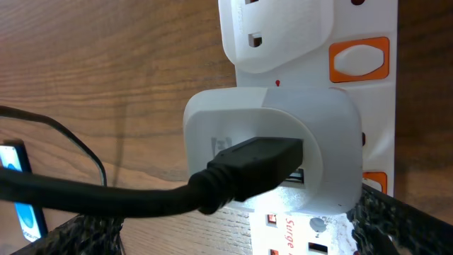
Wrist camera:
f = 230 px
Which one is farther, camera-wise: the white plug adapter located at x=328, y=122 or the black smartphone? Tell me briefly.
It's the black smartphone.

